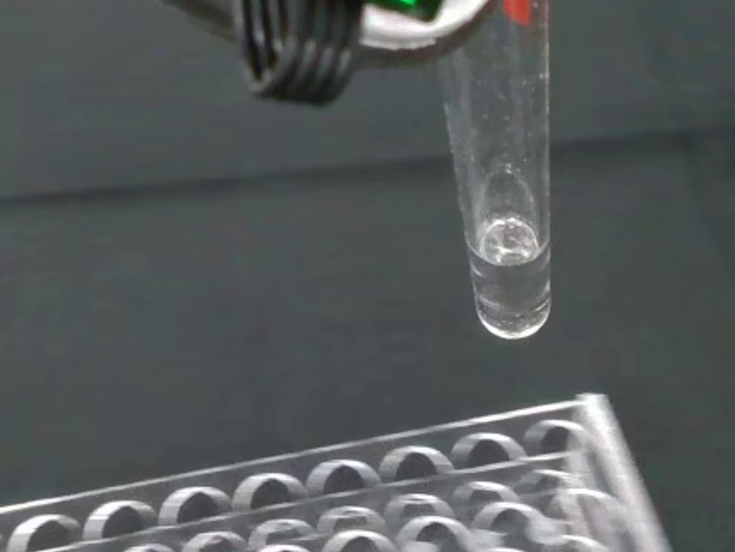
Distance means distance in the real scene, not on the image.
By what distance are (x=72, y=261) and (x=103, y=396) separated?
79 millimetres

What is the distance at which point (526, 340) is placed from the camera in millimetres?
451

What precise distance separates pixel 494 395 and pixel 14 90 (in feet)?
1.023

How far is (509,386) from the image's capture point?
43.7cm

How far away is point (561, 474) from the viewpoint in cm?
40.6

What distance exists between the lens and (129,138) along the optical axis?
535 mm

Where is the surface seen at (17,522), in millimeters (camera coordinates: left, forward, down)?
(132, 393, 93)

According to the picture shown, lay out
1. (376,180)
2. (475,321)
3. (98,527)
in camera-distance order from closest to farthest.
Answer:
(98,527) → (475,321) → (376,180)

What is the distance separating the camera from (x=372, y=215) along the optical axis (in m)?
0.497

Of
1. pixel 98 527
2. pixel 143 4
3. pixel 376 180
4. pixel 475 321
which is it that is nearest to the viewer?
pixel 98 527

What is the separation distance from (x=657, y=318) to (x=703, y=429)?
0.055 m

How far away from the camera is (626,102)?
1.759 ft

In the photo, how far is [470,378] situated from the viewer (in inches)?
17.34

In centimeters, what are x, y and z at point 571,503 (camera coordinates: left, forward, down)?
(-7.7, 40.0, 8.6)

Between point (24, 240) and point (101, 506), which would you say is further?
point (24, 240)

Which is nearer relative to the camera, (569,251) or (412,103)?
(569,251)

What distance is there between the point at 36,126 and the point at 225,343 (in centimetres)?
17.8

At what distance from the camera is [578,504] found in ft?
1.310

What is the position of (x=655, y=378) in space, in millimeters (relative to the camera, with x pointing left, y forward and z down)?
(-118, 438, 42)

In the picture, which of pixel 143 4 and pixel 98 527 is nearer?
pixel 98 527

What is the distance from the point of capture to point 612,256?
1.564 ft

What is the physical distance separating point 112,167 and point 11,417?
0.145m

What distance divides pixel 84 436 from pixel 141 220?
0.117m
